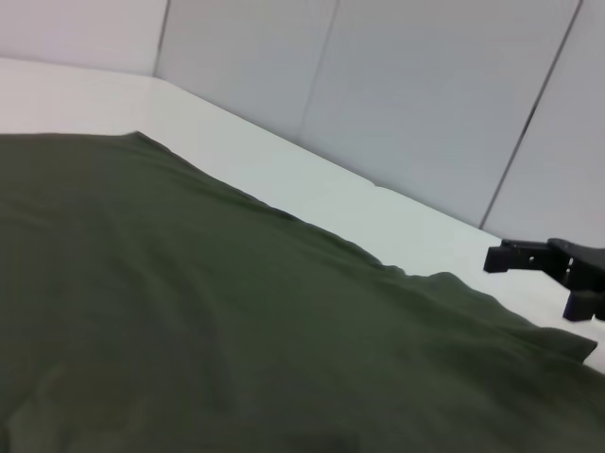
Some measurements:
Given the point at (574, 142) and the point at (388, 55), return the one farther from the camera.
Checking the point at (574, 142) against the point at (388, 55), the farther from the camera turns out to be the point at (388, 55).
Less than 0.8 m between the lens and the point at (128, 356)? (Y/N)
Y
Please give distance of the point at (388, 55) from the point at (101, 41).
The point at (388, 55) and the point at (101, 41) sit about 0.563 m from each other.
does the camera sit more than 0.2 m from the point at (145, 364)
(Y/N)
Y
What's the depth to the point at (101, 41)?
The depth of the point at (101, 41) is 1.138 m.
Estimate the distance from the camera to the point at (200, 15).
The estimated depth of the point at (200, 15) from the camera is 1.185 m.
